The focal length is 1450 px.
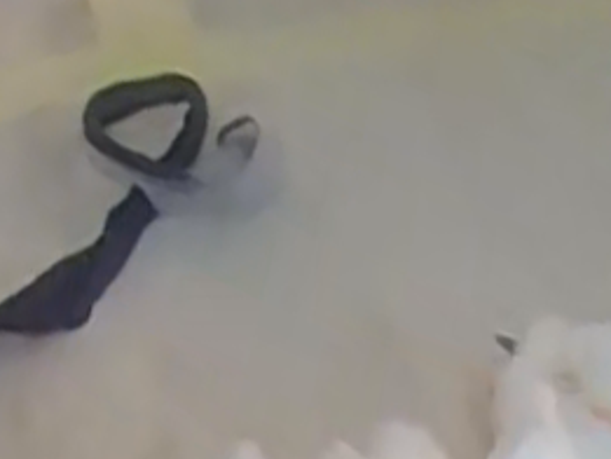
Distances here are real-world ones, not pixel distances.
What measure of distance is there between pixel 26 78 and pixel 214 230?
0.405 feet

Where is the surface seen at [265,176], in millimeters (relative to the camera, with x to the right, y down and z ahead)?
(-15, -20, 561)

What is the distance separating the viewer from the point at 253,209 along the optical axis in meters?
0.544

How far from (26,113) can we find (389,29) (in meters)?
0.177

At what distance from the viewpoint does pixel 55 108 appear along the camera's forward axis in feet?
1.911

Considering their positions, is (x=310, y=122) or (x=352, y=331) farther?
(x=310, y=122)

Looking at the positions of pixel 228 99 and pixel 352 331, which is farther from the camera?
pixel 228 99

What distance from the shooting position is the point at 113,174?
55.3 centimetres

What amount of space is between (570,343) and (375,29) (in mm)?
264

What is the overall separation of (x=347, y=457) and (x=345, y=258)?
16.6 centimetres

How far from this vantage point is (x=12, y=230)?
0.528 metres

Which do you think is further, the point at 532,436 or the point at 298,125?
the point at 298,125

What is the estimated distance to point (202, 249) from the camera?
52.7cm

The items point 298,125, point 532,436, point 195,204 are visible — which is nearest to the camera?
point 532,436

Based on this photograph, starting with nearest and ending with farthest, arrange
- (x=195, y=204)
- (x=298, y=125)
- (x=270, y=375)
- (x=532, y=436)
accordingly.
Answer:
(x=532, y=436) < (x=270, y=375) < (x=195, y=204) < (x=298, y=125)

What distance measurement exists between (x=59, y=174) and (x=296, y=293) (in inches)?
4.26

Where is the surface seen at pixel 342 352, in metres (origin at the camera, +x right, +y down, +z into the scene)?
(0.012, 0.041, 0.482)

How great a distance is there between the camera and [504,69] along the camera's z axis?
2.054ft

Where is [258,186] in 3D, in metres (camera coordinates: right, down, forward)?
(-0.018, -0.016, 0.555)

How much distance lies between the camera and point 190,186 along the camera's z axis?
0.535 meters

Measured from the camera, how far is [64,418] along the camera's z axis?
0.460 meters

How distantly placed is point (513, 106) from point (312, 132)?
0.291 feet

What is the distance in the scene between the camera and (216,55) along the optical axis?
62.0cm
